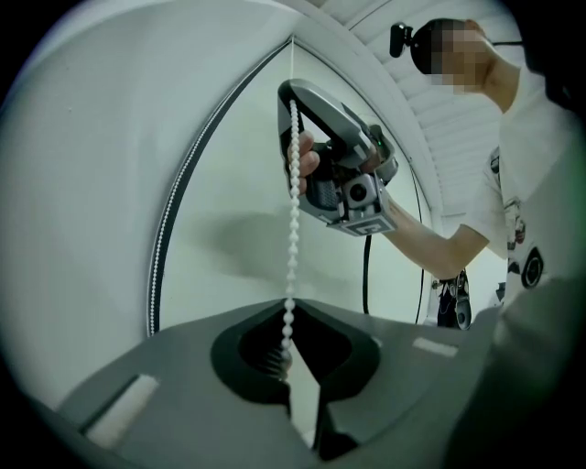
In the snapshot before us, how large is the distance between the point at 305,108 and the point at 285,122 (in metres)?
0.03

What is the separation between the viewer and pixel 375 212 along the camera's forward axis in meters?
0.12

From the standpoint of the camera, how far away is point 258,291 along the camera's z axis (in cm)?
18.5

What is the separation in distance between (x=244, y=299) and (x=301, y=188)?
160 millimetres

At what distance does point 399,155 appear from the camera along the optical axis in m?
0.98

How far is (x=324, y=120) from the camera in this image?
98 millimetres

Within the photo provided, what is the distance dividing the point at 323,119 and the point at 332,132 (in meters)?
0.02

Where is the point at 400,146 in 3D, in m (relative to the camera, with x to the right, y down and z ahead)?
(1.115, -0.902, 1.051)

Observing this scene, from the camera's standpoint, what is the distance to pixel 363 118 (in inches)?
24.25

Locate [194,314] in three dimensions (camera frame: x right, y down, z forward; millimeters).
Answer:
(-119, 99, 136)

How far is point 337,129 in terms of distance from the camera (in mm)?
106

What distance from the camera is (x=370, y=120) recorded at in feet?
2.24

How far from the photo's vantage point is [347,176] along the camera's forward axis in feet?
0.49

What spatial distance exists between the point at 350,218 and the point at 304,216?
112mm

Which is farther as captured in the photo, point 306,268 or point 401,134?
point 401,134
